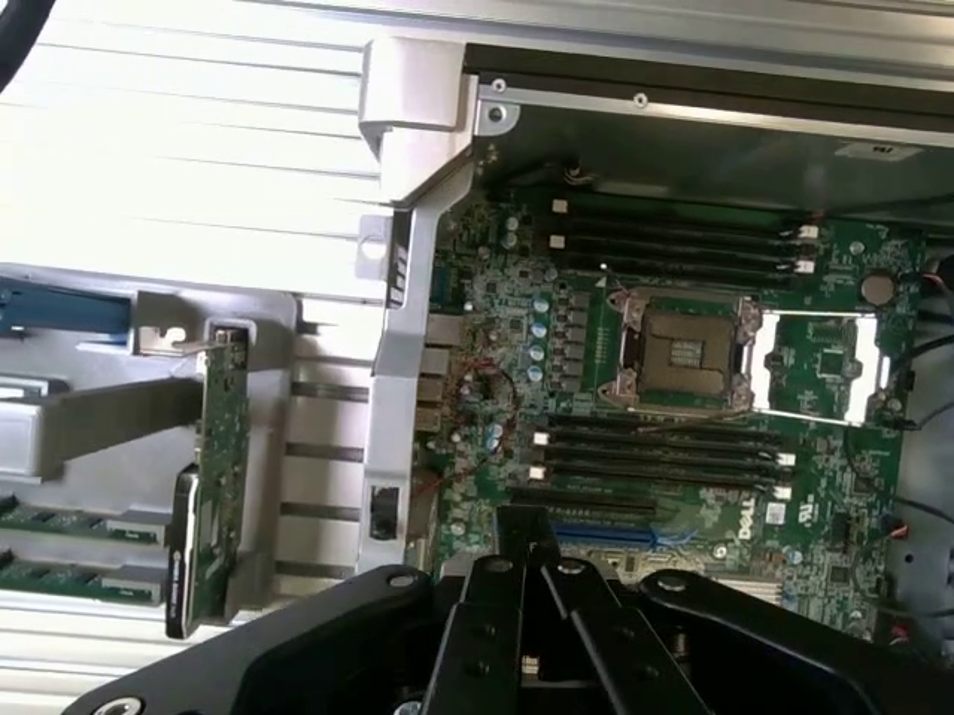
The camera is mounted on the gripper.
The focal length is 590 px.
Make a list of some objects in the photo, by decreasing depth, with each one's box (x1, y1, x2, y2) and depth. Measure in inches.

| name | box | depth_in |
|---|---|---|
| blue plastic part | [553, 523, 657, 548] | 14.2 |
| green expansion card | [417, 191, 924, 638] | 14.0 |
| green expansion card | [0, 551, 162, 605] | 13.8 |
| green expansion card | [0, 496, 165, 544] | 13.8 |
| green expansion card | [165, 328, 249, 639] | 12.0 |
| blue plastic part | [0, 279, 133, 337] | 10.0 |
| gray plastic part | [0, 378, 203, 481] | 9.1 |
| gray plastic part | [359, 37, 477, 206] | 8.0 |

